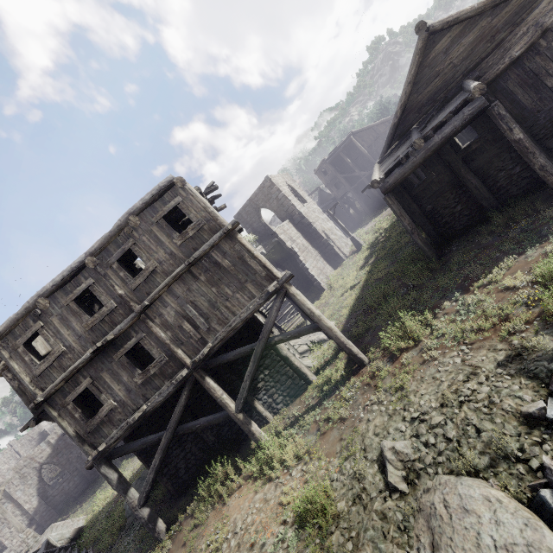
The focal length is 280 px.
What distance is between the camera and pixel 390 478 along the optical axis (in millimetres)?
5980

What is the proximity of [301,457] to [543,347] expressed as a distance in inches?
278

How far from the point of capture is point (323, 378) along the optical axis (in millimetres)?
11867

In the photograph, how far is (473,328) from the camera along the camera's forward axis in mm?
7785

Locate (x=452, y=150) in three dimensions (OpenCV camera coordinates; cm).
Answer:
(775, -554, 1218)

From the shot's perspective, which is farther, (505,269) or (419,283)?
(419,283)

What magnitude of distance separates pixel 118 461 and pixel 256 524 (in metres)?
34.0

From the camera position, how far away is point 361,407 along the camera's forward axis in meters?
8.64

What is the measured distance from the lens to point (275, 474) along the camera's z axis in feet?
29.0

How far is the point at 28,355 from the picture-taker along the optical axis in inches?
392

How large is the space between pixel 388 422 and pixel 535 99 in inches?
509

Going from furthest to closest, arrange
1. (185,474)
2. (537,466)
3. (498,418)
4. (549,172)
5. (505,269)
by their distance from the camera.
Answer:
(185,474)
(549,172)
(505,269)
(498,418)
(537,466)

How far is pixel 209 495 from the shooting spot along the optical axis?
9.84 metres

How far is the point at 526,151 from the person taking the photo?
31.3 ft

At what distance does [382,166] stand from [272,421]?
12871mm

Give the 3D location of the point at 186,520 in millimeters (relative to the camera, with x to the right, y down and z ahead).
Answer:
(-3194, 8635, 9781)

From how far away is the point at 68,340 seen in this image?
10102 millimetres

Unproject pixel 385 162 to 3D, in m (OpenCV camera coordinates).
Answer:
(5.34, -5.60, 13.52)

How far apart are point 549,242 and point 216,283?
10.7 meters

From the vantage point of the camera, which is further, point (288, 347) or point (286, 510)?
point (288, 347)

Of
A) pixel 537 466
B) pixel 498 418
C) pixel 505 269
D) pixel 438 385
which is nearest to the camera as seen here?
pixel 537 466

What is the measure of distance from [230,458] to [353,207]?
41.4 metres

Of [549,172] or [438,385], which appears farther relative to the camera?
[549,172]
